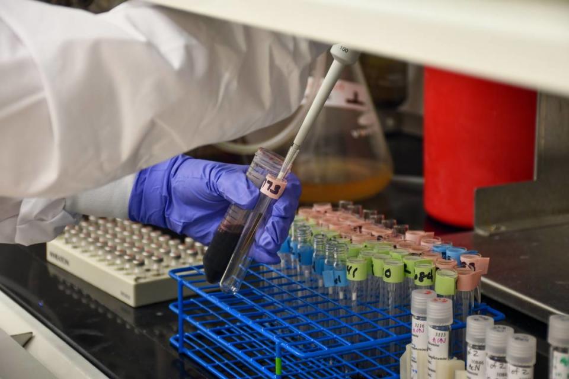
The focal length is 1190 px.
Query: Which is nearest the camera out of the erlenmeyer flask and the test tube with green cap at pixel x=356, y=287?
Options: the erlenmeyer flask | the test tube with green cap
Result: the test tube with green cap
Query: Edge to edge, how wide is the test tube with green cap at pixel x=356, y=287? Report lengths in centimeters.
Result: 1.4 centimeters
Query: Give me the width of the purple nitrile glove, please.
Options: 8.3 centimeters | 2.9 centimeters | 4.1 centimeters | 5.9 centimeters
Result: 8.3 centimeters
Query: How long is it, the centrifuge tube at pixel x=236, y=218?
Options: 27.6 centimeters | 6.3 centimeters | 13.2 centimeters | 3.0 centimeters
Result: 13.2 centimeters
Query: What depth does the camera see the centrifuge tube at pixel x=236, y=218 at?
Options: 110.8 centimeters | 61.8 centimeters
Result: 110.8 centimeters
